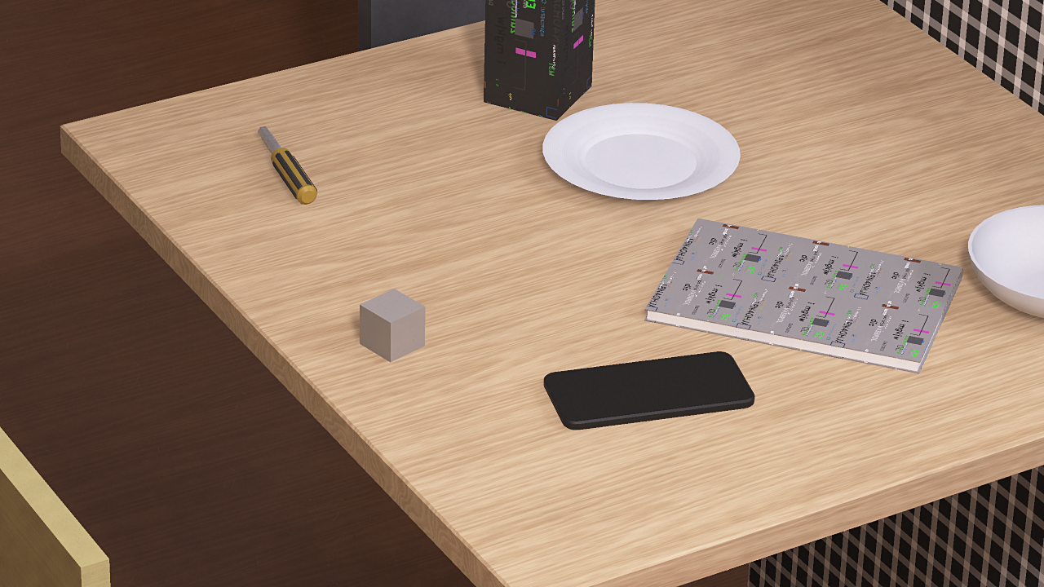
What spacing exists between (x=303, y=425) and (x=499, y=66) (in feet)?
4.377

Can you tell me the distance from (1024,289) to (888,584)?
749 mm

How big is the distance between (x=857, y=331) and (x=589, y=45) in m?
0.457

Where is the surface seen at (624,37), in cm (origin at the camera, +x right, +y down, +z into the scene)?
(9.2, -23.1, 337.1)

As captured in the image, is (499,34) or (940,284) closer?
(940,284)

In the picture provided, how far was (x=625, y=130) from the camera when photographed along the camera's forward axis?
3211 mm

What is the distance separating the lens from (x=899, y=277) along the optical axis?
300.3 centimetres

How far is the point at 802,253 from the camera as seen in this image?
3.031m

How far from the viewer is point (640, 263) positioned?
9.951ft

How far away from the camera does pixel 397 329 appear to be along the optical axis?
113.69 inches

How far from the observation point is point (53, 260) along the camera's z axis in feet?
15.777

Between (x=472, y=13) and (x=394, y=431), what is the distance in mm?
1722

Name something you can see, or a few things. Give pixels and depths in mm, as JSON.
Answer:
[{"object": "plate", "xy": [641, 151], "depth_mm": 3184}, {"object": "block", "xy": [392, 325], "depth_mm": 2882}]

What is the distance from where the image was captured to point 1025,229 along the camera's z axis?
120.00 inches

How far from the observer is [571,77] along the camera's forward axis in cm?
323.9

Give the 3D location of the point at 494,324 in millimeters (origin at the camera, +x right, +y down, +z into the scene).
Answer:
(-22, 25, 2948)

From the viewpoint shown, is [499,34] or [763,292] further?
[499,34]

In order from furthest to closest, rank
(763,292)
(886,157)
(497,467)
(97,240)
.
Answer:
1. (97,240)
2. (886,157)
3. (763,292)
4. (497,467)
